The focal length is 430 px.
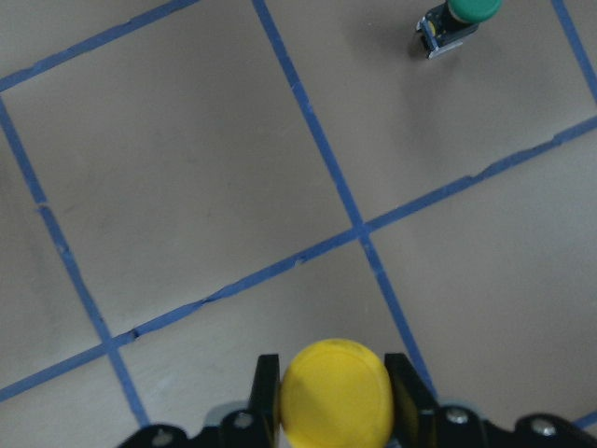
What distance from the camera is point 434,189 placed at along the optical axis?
1.244 feet

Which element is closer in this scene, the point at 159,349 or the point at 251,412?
the point at 251,412

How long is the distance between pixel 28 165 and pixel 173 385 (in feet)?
0.75

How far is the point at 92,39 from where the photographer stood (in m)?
0.37

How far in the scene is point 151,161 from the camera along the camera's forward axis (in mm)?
373

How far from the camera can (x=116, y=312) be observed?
375 mm

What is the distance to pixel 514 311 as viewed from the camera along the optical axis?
383mm

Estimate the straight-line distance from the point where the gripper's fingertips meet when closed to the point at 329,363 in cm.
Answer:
2.0

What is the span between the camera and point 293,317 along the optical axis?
0.38m

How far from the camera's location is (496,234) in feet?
1.25

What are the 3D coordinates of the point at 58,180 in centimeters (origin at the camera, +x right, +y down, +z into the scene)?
(-20.8, -3.7, 37.1)

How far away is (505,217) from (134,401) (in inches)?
14.25

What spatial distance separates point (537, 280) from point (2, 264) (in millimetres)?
467

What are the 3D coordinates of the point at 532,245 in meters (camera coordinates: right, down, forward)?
(0.204, 0.019, 0.382)

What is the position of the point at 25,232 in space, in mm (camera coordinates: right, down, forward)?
(-236, 8, 372)

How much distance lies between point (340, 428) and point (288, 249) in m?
0.25

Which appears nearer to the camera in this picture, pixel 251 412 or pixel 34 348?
pixel 251 412

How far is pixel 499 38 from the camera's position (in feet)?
1.24

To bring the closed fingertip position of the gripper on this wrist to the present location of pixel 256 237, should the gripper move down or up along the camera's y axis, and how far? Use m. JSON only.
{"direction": "up", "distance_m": 0.046}

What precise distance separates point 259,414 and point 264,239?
26.5 centimetres

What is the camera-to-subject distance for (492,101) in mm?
378

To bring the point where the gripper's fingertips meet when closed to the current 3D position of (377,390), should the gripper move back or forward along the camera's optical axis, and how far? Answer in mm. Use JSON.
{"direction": "back", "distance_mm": 21}

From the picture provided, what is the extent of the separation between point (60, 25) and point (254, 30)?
165 millimetres

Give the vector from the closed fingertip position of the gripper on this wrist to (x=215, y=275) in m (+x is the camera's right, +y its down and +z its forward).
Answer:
(-0.086, -0.013, 0.217)

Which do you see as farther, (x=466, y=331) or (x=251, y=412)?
(x=466, y=331)
